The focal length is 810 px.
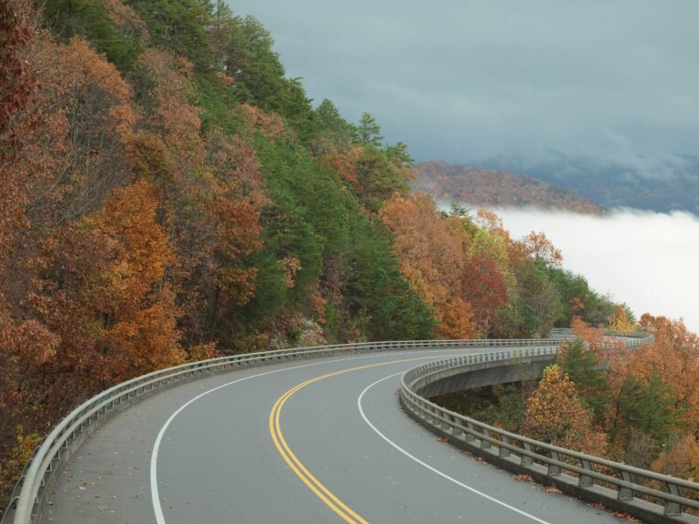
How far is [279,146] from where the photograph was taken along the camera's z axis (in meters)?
72.9

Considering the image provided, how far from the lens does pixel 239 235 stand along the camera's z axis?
50.0 m

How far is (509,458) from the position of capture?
20.3 metres

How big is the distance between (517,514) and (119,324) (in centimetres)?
2790

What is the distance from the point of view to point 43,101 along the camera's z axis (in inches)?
944

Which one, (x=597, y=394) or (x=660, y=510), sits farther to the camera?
(x=597, y=394)

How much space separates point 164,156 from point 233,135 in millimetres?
14037

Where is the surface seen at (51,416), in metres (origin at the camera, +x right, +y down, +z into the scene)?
(-12.24, 6.35, 33.78)

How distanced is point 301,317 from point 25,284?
125 ft

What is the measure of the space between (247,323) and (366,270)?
21980mm

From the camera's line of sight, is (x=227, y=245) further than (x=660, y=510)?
Yes

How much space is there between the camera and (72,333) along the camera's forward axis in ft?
112

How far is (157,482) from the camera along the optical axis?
16.4 m

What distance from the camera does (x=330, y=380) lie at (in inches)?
1689

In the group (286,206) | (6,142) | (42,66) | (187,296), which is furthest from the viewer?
(286,206)

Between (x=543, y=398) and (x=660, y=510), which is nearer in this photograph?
(x=660, y=510)

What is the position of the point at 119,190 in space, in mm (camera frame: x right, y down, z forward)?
(-10983, -3421, 39160)

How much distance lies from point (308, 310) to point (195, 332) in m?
14.8

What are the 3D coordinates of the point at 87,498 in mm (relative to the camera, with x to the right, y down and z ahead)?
(-4734, 4280, 14851)

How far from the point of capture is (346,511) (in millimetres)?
14214

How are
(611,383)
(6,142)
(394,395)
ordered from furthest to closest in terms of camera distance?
1. (611,383)
2. (394,395)
3. (6,142)

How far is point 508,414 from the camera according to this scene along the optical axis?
7159cm

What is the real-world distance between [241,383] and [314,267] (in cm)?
2273
